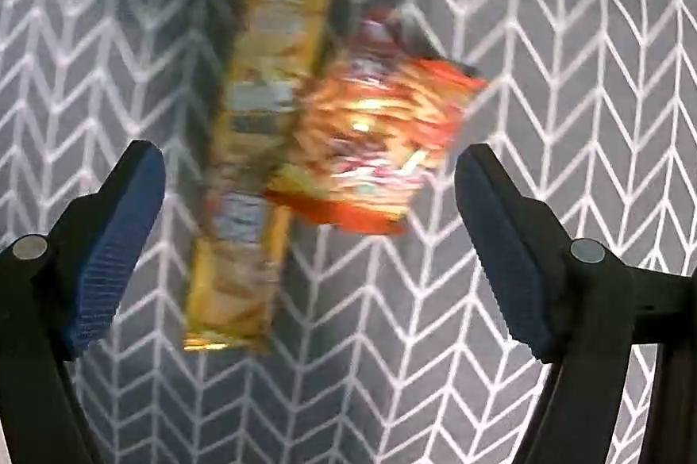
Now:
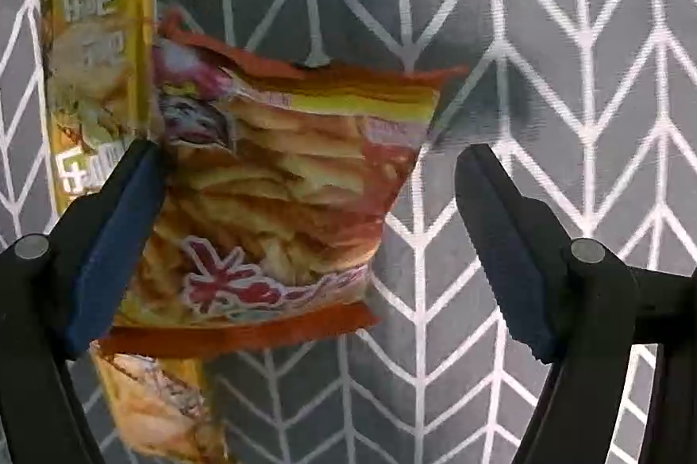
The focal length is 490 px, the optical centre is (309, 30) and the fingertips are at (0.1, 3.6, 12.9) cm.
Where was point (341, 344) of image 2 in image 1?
[364, 307]
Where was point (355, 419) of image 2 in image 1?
[358, 369]
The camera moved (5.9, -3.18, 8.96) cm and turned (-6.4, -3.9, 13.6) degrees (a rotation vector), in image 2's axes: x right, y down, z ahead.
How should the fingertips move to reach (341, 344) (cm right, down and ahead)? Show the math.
Same point in image 1: (364, 307)
Lens distortion: too large to triangulate
Depth by eye: about 14.1 cm
Right of the camera: about 1.1 cm
Down from the camera: about 10.7 cm
Offset = (right, down, depth) - fingertips = (1.1, 10.7, 14.1) - (0.1, 3.6, 12.9) = (1.0, 7.1, 1.2) cm
Between the fingers? no
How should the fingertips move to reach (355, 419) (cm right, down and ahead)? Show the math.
Same point in image 1: (358, 369)
Lens distortion: too large to triangulate
Depth by eye: about 13.9 cm
Right of the camera: about 1.7 cm
Down from the camera: about 14.5 cm
Offset = (right, down, depth) - fingertips = (1.7, 14.5, 13.9) - (0.1, 3.6, 12.9) = (1.6, 10.9, 1.0) cm
Between the fingers? no
